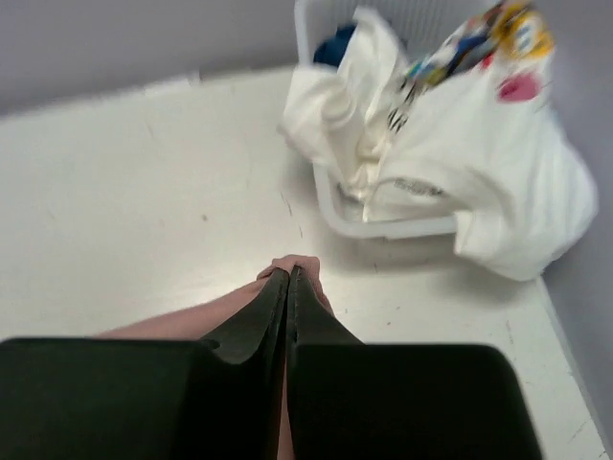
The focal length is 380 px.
Can you tell how far the surface at (247, 16) is from the camera? I'd estimate 19.7 inches.
The surface at (206, 83) or the surface at (578, 430), farther from camera? I think the surface at (206, 83).
Tell me the distance between the camera and the surface at (294, 199). 19.6 inches or so.
As seen in the photo, which lies farther from the camera: the surface at (396, 286) or the surface at (334, 224)? The surface at (396, 286) sits farther back.
Check whether the distance from the camera to the surface at (476, 235) is below 35 inches. Reply YES or NO. YES
